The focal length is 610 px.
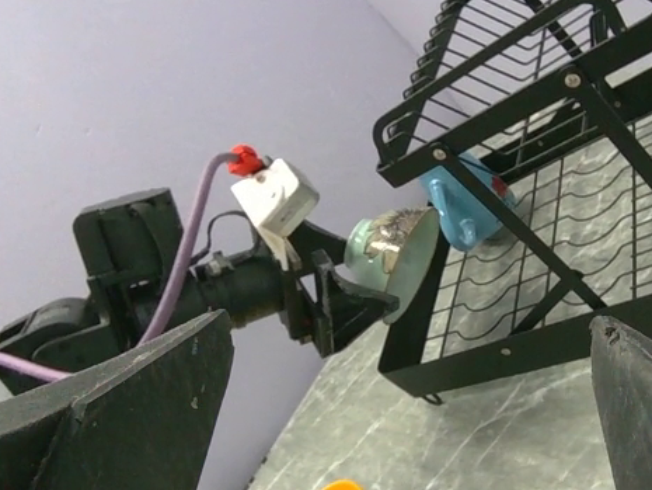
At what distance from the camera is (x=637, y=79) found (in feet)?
1.86

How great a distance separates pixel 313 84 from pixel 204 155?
197 millimetres

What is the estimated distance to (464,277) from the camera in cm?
67.7

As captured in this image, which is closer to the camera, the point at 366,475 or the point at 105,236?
the point at 105,236

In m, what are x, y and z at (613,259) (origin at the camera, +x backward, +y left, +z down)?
(-0.504, -0.253, 0.012)

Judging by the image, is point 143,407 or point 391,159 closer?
point 143,407

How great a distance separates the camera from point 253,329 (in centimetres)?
88.3

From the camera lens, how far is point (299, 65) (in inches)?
36.04

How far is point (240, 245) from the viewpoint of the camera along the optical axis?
86.7 centimetres

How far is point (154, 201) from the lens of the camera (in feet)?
1.48

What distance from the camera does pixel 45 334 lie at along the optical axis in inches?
17.52

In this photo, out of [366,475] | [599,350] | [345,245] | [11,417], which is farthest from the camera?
[366,475]

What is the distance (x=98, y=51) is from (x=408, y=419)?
23.13 inches

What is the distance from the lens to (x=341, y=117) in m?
0.94

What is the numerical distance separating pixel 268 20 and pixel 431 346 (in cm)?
53.5

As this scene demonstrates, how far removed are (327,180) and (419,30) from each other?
27.5 centimetres

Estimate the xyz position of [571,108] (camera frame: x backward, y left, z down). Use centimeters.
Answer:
(-61.0, -25.9, -14.5)

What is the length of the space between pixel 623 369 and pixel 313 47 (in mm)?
876

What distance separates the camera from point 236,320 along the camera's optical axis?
48.7 centimetres

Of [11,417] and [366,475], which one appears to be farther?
[366,475]

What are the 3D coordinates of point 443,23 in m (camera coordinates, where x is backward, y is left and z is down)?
(-0.492, -0.097, -0.182)

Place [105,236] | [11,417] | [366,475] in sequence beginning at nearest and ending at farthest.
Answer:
[11,417] < [105,236] < [366,475]

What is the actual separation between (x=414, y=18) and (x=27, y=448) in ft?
3.06
